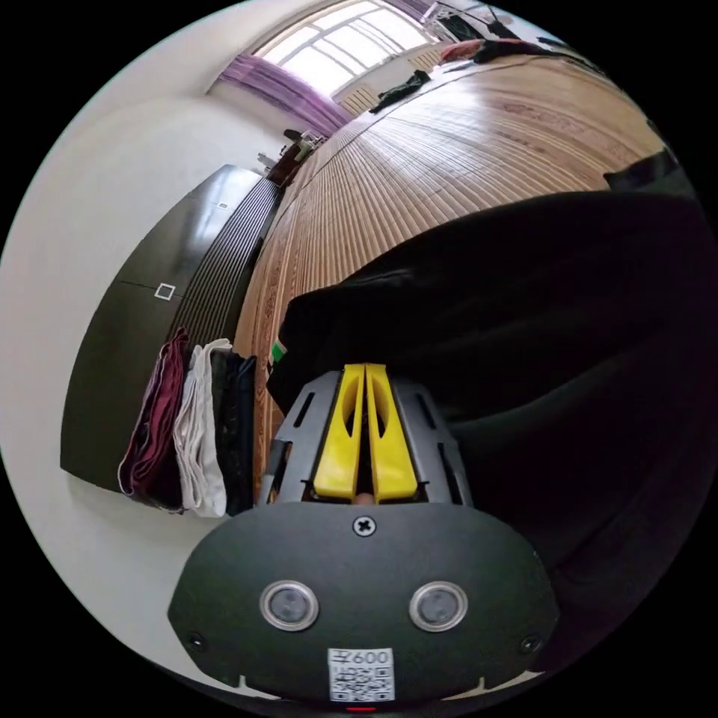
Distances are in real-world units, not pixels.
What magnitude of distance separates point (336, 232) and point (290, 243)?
0.711 ft

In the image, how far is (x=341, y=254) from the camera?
0.275 meters

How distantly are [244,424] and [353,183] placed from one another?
0.513 m

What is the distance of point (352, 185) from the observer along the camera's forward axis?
1.105 feet

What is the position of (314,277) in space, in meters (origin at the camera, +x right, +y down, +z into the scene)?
(-0.075, -0.138, 0.312)

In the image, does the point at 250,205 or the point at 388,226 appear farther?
the point at 250,205

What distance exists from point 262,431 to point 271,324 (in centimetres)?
20.2

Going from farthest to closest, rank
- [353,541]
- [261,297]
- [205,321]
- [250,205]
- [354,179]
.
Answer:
[250,205], [205,321], [261,297], [354,179], [353,541]

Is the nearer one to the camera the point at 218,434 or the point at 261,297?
the point at 218,434

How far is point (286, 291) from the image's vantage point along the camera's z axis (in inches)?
14.84

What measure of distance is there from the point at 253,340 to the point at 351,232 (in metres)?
0.340

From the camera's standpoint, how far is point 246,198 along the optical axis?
1.007 meters

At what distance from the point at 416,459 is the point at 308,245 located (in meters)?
0.422

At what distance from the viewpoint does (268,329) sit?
0.390 metres

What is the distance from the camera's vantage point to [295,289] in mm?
357

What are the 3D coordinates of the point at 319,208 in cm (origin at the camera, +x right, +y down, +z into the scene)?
(-10.0, -36.7, 41.1)

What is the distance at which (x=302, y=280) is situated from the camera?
34.1cm

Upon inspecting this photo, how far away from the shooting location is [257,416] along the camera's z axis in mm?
320

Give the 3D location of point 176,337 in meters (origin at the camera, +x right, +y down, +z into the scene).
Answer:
(-0.356, -0.051, 0.309)

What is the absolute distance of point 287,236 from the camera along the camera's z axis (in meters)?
0.500

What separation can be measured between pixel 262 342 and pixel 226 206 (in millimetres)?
1178

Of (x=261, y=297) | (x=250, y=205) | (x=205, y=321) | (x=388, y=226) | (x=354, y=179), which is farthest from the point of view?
(x=250, y=205)
